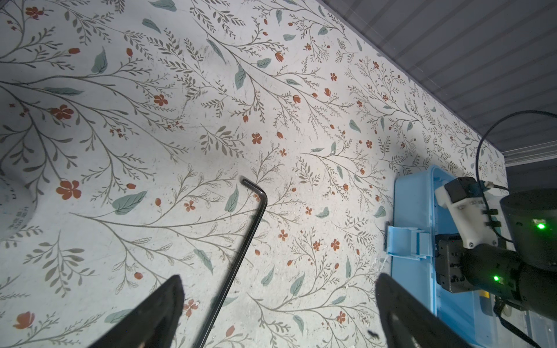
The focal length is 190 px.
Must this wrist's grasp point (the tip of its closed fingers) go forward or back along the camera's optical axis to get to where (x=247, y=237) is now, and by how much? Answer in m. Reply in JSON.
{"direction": "forward", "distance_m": 0.155}

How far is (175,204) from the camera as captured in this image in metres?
0.23

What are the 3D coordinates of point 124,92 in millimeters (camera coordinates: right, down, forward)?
(-181, -89, 228)

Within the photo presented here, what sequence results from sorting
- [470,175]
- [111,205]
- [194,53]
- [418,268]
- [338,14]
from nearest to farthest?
[111,205] < [194,53] < [418,268] < [338,14] < [470,175]

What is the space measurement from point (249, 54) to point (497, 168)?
819 millimetres

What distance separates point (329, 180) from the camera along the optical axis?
0.33 meters

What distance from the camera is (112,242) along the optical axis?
0.20m

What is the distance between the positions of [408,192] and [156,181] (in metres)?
0.40

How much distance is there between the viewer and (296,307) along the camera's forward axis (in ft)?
0.87

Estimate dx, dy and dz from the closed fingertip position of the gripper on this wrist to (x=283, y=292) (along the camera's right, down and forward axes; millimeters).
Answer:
(7, 97, 168)

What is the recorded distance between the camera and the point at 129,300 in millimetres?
195

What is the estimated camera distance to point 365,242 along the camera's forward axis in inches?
13.29

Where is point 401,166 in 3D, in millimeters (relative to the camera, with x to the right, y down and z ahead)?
(262, -14, 420)

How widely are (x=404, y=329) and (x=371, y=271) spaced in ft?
0.97

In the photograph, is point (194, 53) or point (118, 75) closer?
point (118, 75)

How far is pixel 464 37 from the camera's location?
0.44m

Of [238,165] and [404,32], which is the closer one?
[238,165]

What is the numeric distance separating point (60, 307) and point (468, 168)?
82.0 cm

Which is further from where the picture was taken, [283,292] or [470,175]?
[470,175]

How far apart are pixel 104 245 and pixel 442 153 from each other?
0.68m

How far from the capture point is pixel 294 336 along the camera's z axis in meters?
0.26

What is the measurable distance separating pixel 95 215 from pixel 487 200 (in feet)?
1.57

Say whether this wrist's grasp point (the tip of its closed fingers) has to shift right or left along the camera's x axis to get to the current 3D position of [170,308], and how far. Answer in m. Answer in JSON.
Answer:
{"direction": "left", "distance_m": 0.046}

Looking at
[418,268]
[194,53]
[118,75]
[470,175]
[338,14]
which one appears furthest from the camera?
[470,175]

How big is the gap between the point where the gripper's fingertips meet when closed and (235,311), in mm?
180

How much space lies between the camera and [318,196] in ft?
1.03

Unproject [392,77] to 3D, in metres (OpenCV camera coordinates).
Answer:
(0.273, -0.217, 0.472)
